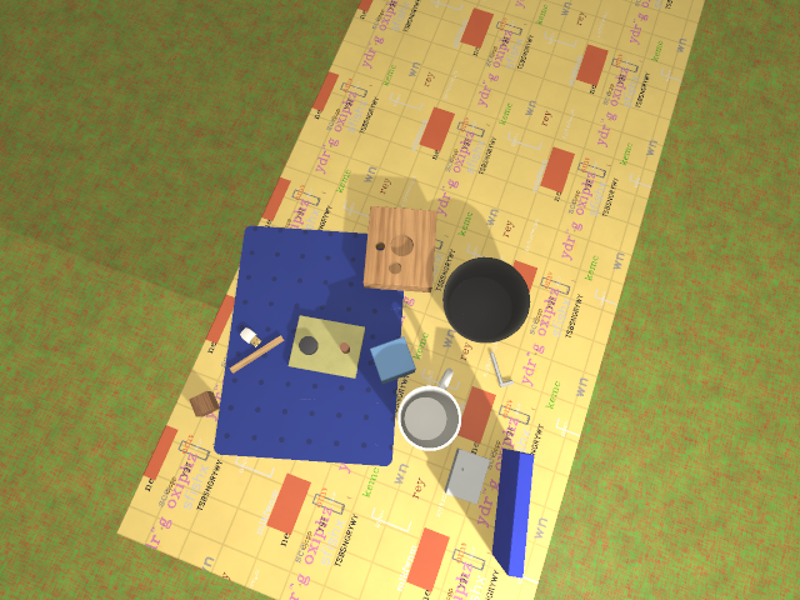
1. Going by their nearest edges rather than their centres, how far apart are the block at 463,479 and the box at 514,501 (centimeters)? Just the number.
2.0
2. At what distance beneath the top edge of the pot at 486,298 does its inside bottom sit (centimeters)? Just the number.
5.5
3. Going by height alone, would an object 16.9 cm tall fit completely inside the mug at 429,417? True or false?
false
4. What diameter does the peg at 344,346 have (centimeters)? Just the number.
1.3
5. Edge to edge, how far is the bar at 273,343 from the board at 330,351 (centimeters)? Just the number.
1.6
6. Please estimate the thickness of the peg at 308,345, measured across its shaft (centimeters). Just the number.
2.7
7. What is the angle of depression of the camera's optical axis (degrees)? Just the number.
77
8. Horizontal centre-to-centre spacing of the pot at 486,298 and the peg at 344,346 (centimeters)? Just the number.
20.9
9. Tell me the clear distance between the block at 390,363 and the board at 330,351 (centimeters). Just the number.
1.6
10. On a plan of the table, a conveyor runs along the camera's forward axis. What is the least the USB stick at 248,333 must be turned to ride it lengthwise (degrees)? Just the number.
53
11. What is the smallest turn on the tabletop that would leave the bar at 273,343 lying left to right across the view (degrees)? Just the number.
34
